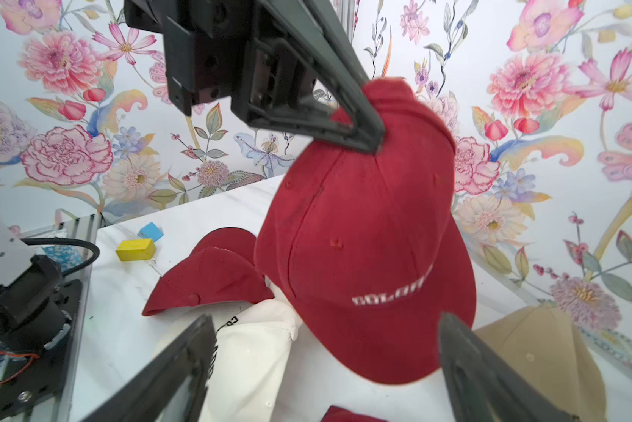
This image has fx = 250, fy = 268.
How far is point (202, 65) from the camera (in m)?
0.12
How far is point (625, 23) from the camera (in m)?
0.34
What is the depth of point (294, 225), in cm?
14.0
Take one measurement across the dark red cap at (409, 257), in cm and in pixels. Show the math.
Physical size ≈ 15.3 cm
Edge pixels: (301, 154), (473, 318)
Size in the image = √((473 − 301)² + (318 − 154)²) = 238 px
